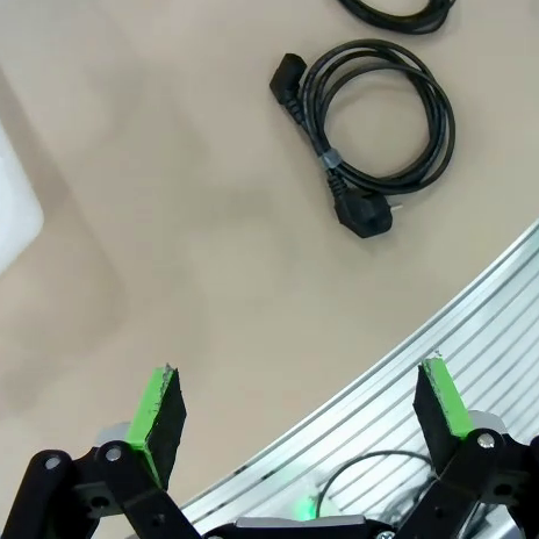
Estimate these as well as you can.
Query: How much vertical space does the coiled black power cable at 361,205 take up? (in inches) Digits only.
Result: 1.2
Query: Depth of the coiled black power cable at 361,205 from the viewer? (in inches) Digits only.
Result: 13.7
